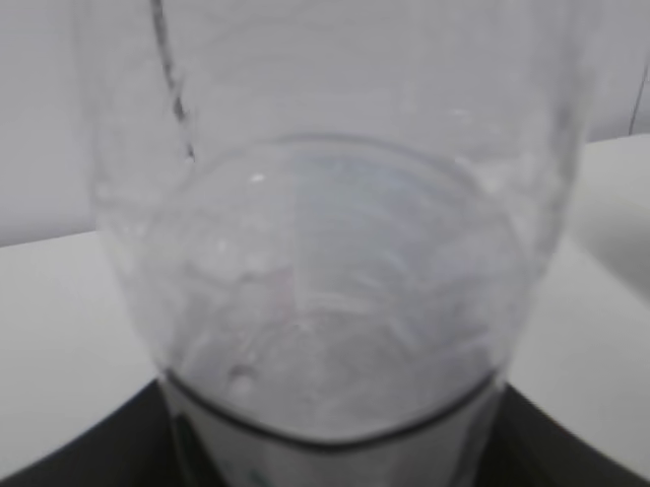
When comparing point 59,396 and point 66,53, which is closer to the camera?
point 59,396

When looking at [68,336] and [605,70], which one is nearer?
[68,336]

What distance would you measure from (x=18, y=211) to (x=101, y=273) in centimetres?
9.2

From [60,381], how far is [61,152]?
6.36 inches

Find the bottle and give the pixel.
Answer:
(325, 283)

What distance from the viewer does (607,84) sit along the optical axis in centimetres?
42.6

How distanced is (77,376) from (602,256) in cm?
29.3

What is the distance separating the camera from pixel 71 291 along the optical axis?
0.985ft

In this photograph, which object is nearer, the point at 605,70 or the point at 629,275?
the point at 629,275

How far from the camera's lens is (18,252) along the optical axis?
341 mm

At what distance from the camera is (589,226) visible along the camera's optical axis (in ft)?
1.061

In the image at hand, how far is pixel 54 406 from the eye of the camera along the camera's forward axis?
22.9 centimetres

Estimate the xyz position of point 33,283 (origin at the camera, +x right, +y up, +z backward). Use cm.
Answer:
(-17.9, -3.5, -30.9)

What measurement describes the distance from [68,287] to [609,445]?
0.291m

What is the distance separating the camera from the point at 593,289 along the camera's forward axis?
272 mm

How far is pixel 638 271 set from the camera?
0.283 metres

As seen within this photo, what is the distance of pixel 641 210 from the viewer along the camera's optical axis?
336 mm

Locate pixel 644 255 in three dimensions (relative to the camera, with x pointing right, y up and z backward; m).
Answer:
(0.187, -0.017, -0.295)
